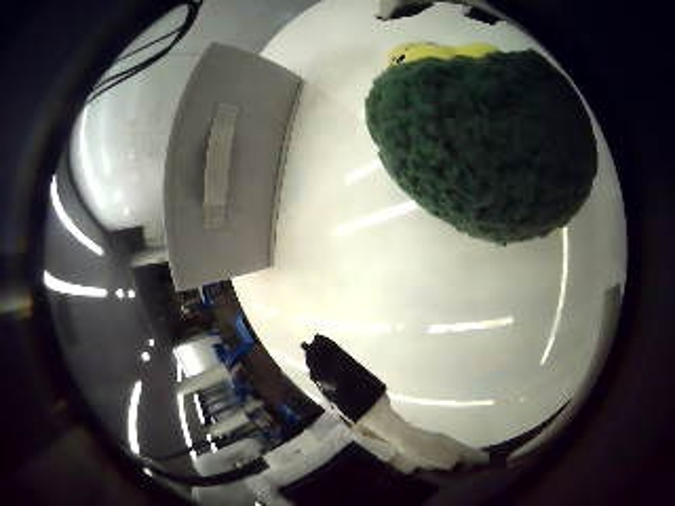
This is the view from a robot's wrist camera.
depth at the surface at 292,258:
0.23 m.
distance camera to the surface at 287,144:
0.20 m.
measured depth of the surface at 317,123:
0.17 m.
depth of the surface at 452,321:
0.11 m.
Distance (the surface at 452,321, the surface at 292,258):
0.21 m.
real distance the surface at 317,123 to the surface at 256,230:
0.17 m.
